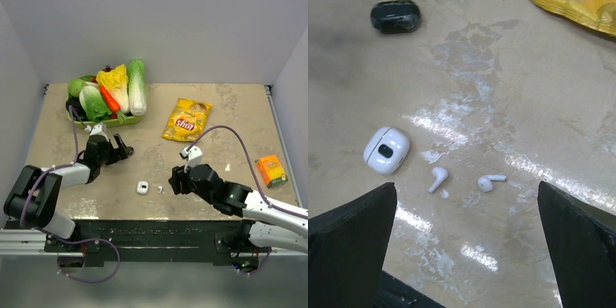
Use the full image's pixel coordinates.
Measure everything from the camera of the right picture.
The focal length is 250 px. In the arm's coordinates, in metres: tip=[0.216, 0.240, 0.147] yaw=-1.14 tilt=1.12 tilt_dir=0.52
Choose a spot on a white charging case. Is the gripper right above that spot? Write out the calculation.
White charging case: pixel (387, 149)
Spot straight below the gripper: (490, 202)
Error right in the picture ~ -0.111 m
Error up in the picture ~ 0.056 m
Picture right, in the arm's axes = (cos(yaw), sin(yaw)) = (cos(-1.14), sin(-1.14)) = (0.418, -0.909)
Picture up, in the arm's axes = (-sin(yaw), cos(yaw)) = (0.909, 0.418)
Move = error right * picture right + error up * picture up = -0.111 * (0.418, -0.909) + 0.056 * (0.909, 0.418) = (0.005, 0.124) m
Goal = tip + move = (0.216, 0.240) + (0.005, 0.124) = (0.221, 0.364) m
Length of the move = sqrt(0.005**2 + 0.124**2) = 0.124 m
Lined up (within 0.02 m)? 0.124 >= 0.02, so no
